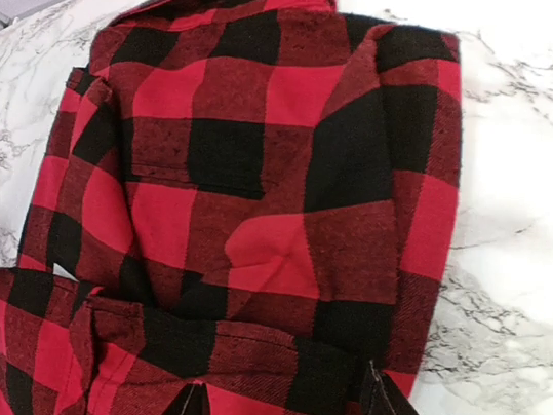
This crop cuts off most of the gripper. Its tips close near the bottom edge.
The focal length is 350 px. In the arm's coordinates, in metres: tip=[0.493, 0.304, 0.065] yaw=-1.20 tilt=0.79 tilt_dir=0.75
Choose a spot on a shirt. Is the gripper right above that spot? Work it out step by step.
Shirt: at (243, 203)
Spot straight below the gripper: (304, 382)
Offset right in the image ≈ -0.030 m
Offset up in the image ≈ 0.076 m
Image right, in the arm's axes = (cos(yaw), sin(yaw)) = (cos(-1.20), sin(-1.20)) = (0.362, -0.932)
Image up, in the arm's axes = (-sin(yaw), cos(yaw)) = (0.932, 0.362)
Move = offset right * image right + offset up * image up = -0.030 * (0.362, -0.932) + 0.076 * (0.932, 0.362) = (0.060, 0.055) m
Goal = tip + move = (0.493, 0.304) + (0.060, 0.055) = (0.553, 0.359) m
Distance to move = sqrt(0.060^2 + 0.055^2) = 0.081 m
Lined up (within 0.02 m)? 0.081 >= 0.02, so no
